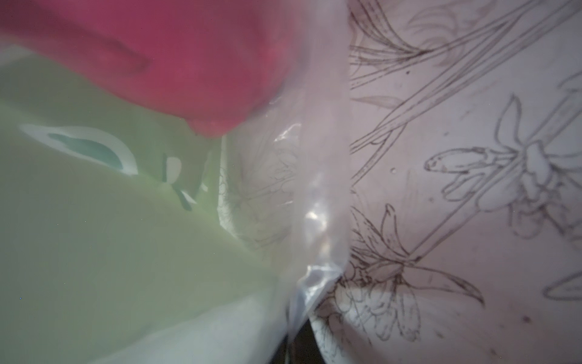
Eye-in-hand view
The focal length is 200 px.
Question: Depth to the surface at column 434, row 275, please. Measure in centimetres. Answer in JSON.
Answer: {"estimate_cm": 7.1}

Question: How far does the surface at column 481, row 50 sit from the surface at column 376, row 186? Measure in centimetres. Answer in JSON.
Answer: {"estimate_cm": 5.4}

Question: How far is the surface at column 384, row 169 from me, looking through this camera? Measure in centimetres. Answer in JSON.
Answer: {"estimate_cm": 8.4}

Question: The surface at column 473, row 264 — depth? Measure in centimetres. Answer in JSON.
Answer: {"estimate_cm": 6.5}

Question: How far away does the surface at column 481, row 50 sit from the point where this was shot? Measure in centimetres. Answer in JSON.
Answer: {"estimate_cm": 6.8}

Question: Taking depth into account, what's the distance between the surface at column 434, row 275 and the surface at column 494, row 308? Measure in centimetres. Answer in JSON.
Answer: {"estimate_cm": 1.6}

Question: How far off is the surface at column 376, row 186 from whoever took this picture? Measure in centimetres. Answer in JSON.
Answer: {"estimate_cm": 8.5}

Question: Work out how far the surface at column 494, row 308 is from the camera's viewpoint. Measure in centimetres. Answer in JSON.
Answer: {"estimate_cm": 6.2}

